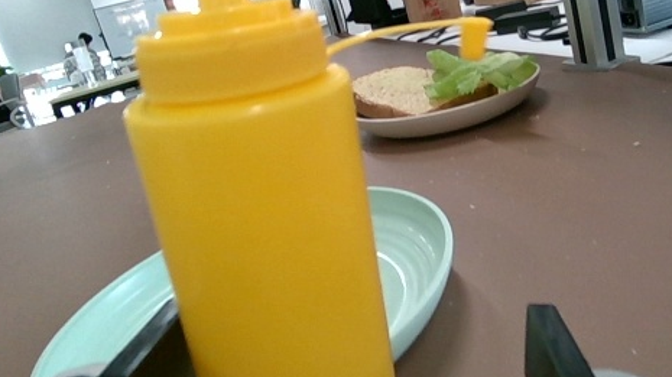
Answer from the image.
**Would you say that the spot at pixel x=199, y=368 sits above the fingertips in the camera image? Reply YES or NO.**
NO.

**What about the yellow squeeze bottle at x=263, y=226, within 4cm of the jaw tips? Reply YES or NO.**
NO.

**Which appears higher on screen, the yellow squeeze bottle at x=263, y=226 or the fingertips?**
The yellow squeeze bottle at x=263, y=226.

